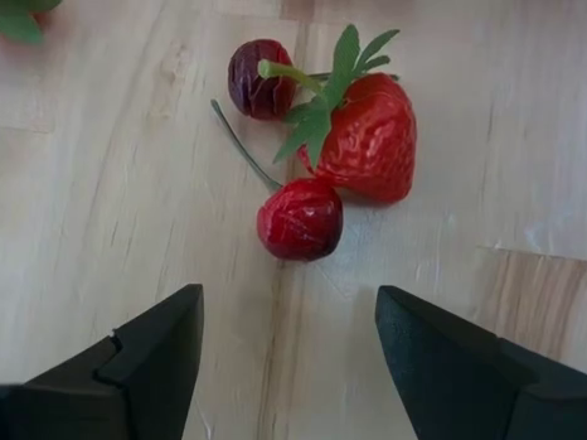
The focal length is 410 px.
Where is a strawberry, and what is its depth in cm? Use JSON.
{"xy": [353, 138], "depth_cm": 9.8}
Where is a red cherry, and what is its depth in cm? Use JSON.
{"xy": [299, 216], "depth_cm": 10.5}
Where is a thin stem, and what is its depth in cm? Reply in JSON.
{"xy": [271, 69], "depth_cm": 9.3}
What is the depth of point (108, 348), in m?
0.069
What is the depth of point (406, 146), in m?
0.103
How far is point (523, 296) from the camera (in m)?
0.117
